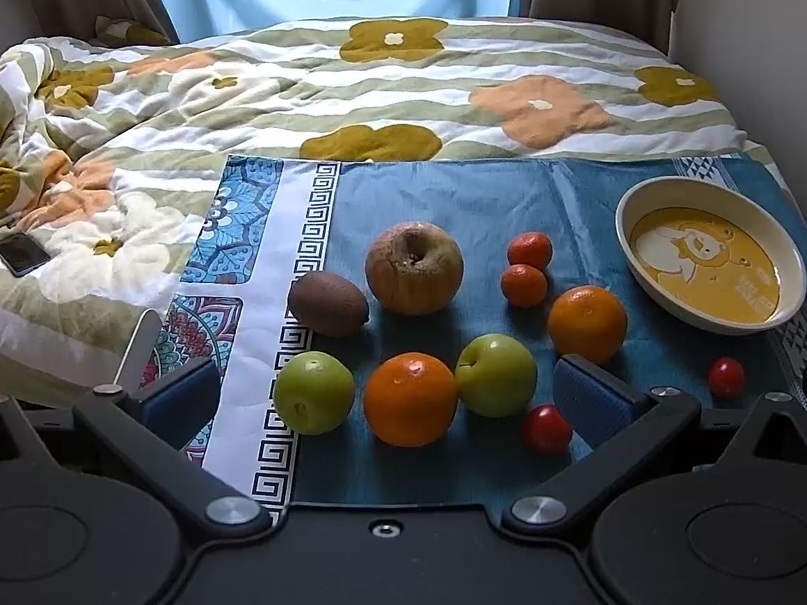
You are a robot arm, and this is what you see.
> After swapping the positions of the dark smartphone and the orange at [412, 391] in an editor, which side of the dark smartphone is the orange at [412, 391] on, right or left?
left
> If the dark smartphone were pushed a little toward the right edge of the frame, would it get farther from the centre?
no
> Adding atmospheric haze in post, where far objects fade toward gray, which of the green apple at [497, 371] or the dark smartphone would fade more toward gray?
the dark smartphone
